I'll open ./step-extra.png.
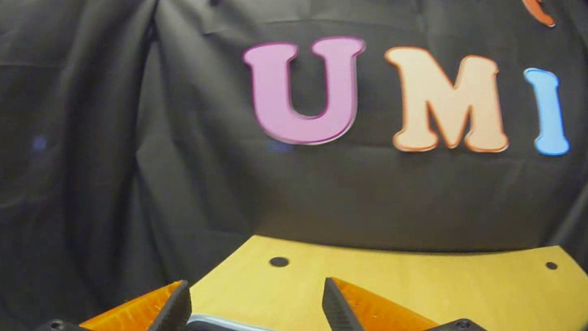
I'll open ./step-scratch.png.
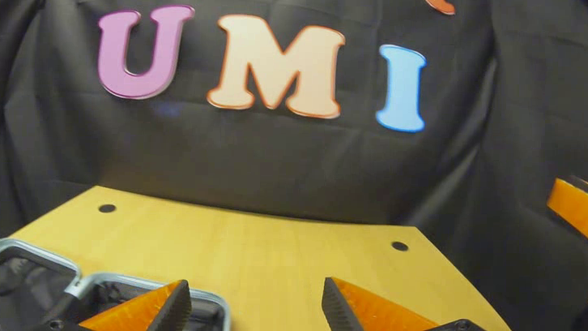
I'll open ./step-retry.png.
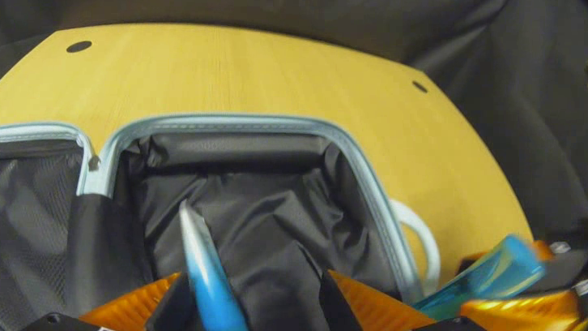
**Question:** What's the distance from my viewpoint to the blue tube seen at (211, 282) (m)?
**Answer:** The estimated depth of the blue tube seen at (211, 282) from the camera is 0.148 m.

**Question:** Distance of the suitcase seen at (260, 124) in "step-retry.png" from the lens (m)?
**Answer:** The z-distance from the camera to the suitcase seen at (260, 124) in "step-retry.png" is 0.222 m.

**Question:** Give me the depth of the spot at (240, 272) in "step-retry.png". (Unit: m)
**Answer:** The spot at (240, 272) in "step-retry.png" lies at roughly 0.192 m from the camera.

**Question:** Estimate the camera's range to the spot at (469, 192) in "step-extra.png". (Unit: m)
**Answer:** The spot at (469, 192) in "step-extra.png" sits 0.579 m from the camera.

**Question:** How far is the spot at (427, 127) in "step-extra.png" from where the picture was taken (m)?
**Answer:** Relative to the camera, the spot at (427, 127) in "step-extra.png" sits at a depth of 0.580 m.

